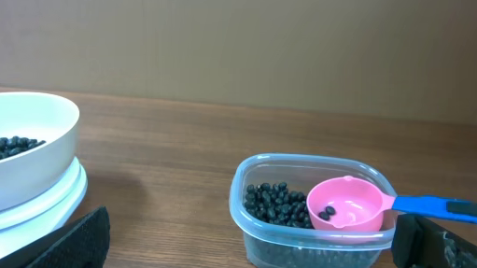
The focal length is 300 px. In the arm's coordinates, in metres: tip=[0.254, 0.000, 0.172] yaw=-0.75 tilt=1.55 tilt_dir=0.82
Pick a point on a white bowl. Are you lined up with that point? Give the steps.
White bowl: pixel (30, 115)
Where the gripper would land if lowered vertically: below the picture
Error right in the picture: about -0.271 m
Error up in the picture: about 0.259 m
Picture right, in the arm's axes = (cos(yaw), sin(yaw)) = (cos(-0.75), sin(-0.75)) = (0.732, -0.682)
Picture up, in the arm's axes = (-sin(yaw), cos(yaw)) = (0.682, 0.732)
Move = error right * picture right + error up * picture up = -0.271 * (0.732, -0.682) + 0.259 * (0.682, 0.732) = (-0.022, 0.374) m
Target = tip + move = (0.254, 0.000) + (-0.022, 0.374) = (0.232, 0.374) m
Distance to move = sqrt((-0.022)^2 + 0.374^2) = 0.375 m
Lined up (within 0.02 m)? 0.375 >= 0.02, so no
